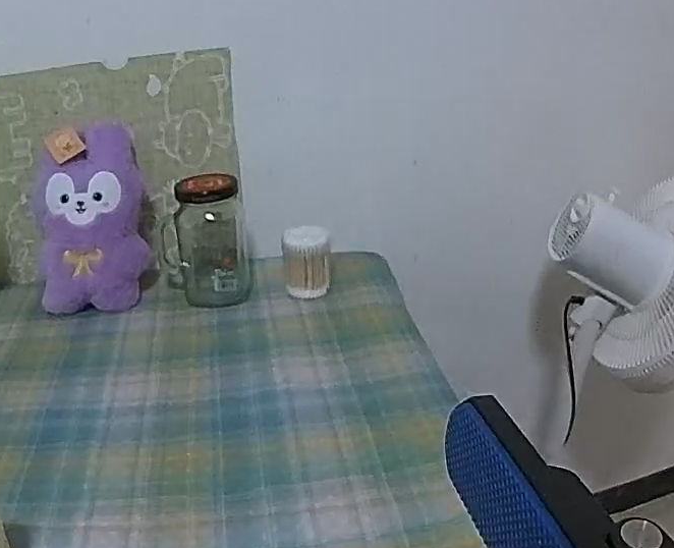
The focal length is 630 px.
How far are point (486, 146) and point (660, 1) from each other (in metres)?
0.37

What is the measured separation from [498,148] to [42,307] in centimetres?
62.9

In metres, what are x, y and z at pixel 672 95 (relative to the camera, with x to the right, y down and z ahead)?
(0.535, -0.256, 0.847)

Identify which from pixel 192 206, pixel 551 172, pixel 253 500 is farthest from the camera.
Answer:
pixel 551 172

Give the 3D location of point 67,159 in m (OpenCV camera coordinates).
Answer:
(-0.311, -0.133, 0.674)

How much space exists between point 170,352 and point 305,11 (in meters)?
0.42

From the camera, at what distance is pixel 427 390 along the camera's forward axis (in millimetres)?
559

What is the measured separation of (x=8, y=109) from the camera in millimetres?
677

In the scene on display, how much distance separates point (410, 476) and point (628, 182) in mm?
649

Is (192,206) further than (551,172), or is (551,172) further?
(551,172)

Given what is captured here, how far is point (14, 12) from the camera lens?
629mm

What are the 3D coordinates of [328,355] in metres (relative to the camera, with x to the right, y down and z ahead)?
(-0.007, 0.080, 0.614)

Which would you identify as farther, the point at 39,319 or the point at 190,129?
the point at 190,129

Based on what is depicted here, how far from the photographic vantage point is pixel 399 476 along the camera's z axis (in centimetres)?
46.1

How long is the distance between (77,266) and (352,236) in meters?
0.36

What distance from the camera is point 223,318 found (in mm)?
688

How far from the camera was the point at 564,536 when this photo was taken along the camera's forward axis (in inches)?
3.13

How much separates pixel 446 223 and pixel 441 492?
47.6cm

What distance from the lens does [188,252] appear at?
0.69 metres

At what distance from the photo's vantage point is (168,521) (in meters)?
0.42

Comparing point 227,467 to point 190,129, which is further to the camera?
point 190,129

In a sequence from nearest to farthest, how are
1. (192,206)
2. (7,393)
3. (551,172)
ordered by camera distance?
(7,393), (192,206), (551,172)

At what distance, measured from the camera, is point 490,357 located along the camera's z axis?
3.175ft
